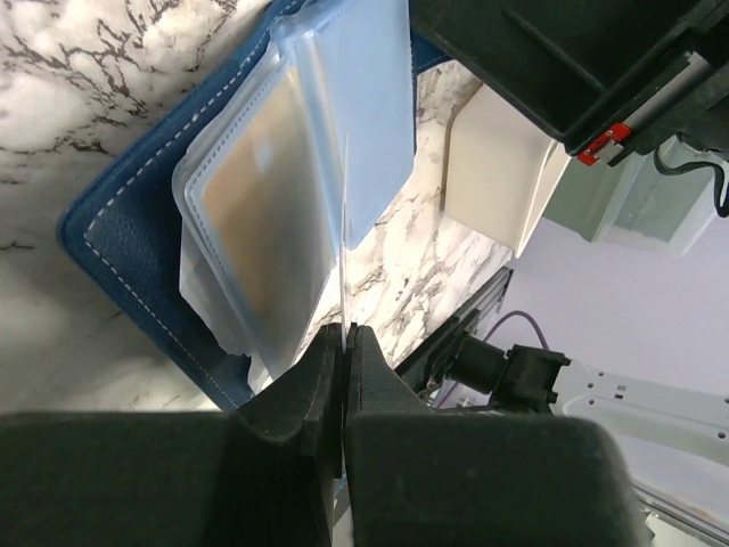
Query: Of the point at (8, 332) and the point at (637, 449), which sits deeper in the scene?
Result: The point at (637, 449).
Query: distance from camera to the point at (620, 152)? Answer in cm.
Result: Approximately 16.9 centimeters.
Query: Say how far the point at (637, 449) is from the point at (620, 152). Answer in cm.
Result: Approximately 81.5 centimeters.
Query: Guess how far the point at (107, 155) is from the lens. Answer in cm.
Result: Approximately 9.8 centimeters.
